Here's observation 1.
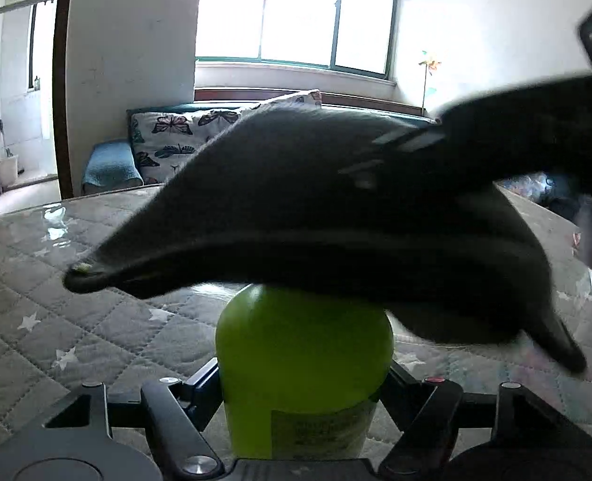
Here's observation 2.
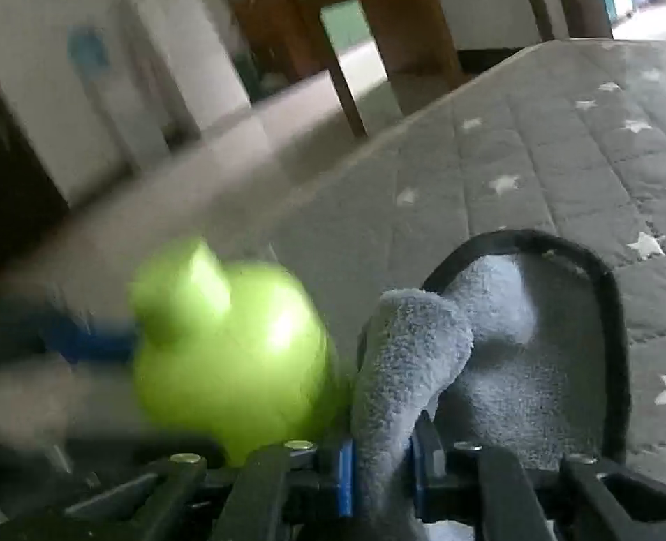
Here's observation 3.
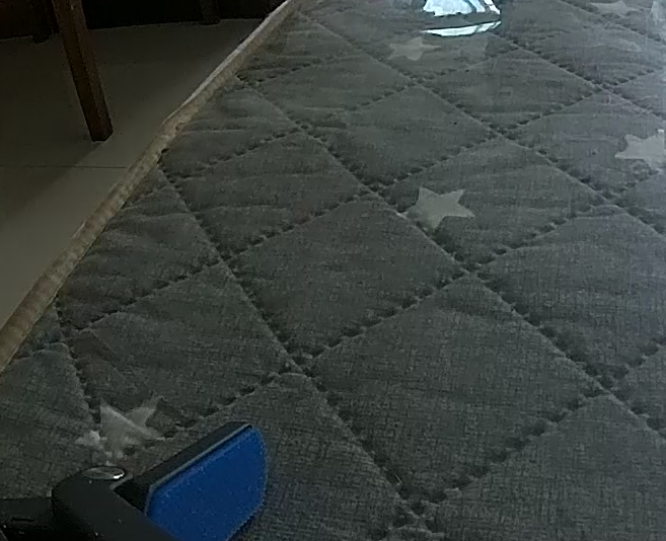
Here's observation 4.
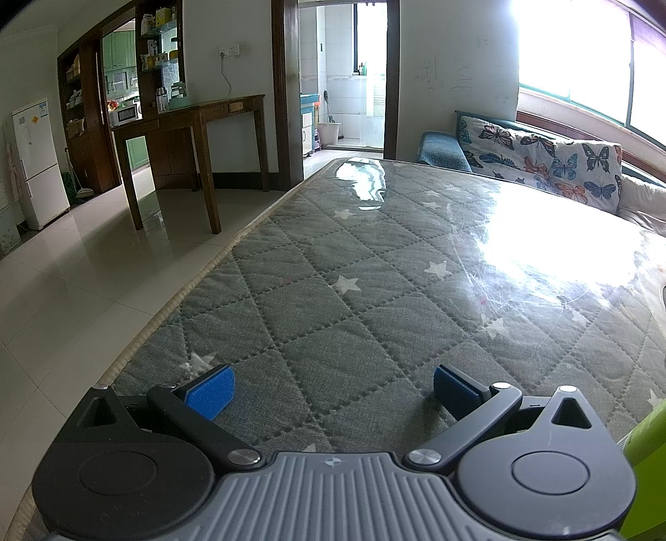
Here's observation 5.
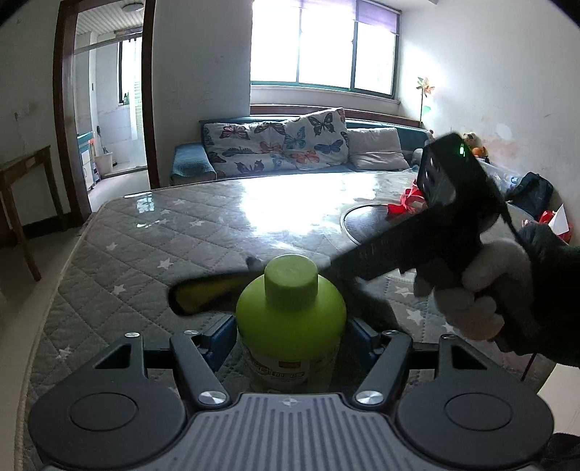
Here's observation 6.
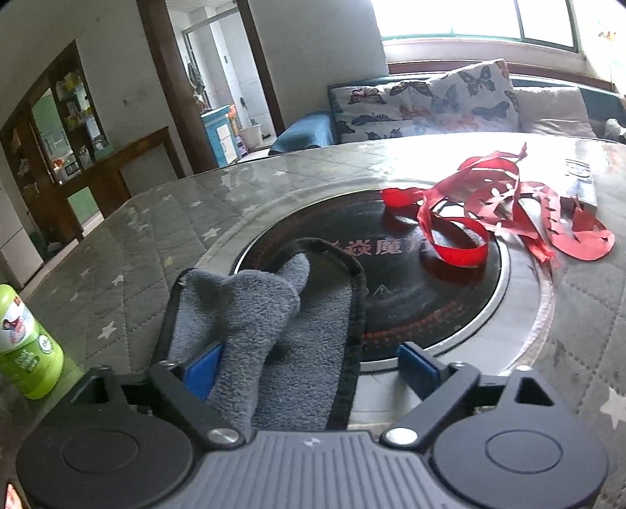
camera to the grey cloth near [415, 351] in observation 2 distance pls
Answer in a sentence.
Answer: Relative to the camera, the grey cloth near [415, 351] in observation 2 sits at a depth of 0.4 feet.
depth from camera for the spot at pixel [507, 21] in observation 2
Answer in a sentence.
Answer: The spot at pixel [507, 21] in observation 2 has a depth from the camera of 7.3 feet.
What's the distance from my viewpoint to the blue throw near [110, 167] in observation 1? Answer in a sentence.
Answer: The blue throw near [110, 167] in observation 1 lies at roughly 3.7 feet from the camera.
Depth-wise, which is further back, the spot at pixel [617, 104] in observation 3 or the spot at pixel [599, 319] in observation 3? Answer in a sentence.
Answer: Between the spot at pixel [617, 104] in observation 3 and the spot at pixel [599, 319] in observation 3, the more distant from the lens is the spot at pixel [617, 104] in observation 3.
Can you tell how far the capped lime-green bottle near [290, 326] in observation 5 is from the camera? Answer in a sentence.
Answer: The range from the camera to the capped lime-green bottle near [290, 326] in observation 5 is 0.4 feet.
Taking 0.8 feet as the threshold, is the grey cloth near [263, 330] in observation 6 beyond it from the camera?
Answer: nope
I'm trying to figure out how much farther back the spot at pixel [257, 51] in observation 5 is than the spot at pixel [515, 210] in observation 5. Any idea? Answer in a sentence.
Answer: Relative to the spot at pixel [515, 210] in observation 5, the spot at pixel [257, 51] in observation 5 is further back by 5.1 feet.
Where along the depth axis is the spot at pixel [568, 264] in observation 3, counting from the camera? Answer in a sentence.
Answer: The z-distance from the camera to the spot at pixel [568, 264] in observation 3 is 0.6 feet.
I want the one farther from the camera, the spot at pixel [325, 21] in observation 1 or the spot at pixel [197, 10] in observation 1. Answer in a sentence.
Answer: Measured from the camera, the farther of the spot at pixel [325, 21] in observation 1 and the spot at pixel [197, 10] in observation 1 is the spot at pixel [325, 21] in observation 1.
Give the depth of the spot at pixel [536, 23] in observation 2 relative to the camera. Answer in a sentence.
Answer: The spot at pixel [536, 23] in observation 2 lies at roughly 6.9 feet from the camera.
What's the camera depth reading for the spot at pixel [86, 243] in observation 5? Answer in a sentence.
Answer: The spot at pixel [86, 243] in observation 5 is at a depth of 1.2 feet.
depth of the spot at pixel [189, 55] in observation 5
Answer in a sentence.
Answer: From the look of it, the spot at pixel [189, 55] in observation 5 is 4.7 feet from the camera.
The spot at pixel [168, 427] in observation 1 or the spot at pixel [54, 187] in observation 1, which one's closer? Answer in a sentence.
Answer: Of the spot at pixel [168, 427] in observation 1 and the spot at pixel [54, 187] in observation 1, the one nearer the lens is the spot at pixel [168, 427] in observation 1.
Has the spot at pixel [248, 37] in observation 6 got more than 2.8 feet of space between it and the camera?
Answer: yep
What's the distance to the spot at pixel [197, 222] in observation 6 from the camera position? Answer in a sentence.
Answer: Along the camera's viewing axis, the spot at pixel [197, 222] in observation 6 is 1.2 feet out.
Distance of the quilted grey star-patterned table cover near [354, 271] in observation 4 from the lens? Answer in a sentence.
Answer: The distance from the camera to the quilted grey star-patterned table cover near [354, 271] in observation 4 comes out to 0.7 feet.
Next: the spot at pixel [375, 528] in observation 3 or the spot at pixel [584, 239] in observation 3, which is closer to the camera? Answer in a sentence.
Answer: Between the spot at pixel [375, 528] in observation 3 and the spot at pixel [584, 239] in observation 3, the one more in the foreground is the spot at pixel [375, 528] in observation 3.
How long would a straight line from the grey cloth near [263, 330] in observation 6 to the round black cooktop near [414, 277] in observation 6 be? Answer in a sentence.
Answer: The vector from the grey cloth near [263, 330] in observation 6 to the round black cooktop near [414, 277] in observation 6 has a length of 0.4 feet.
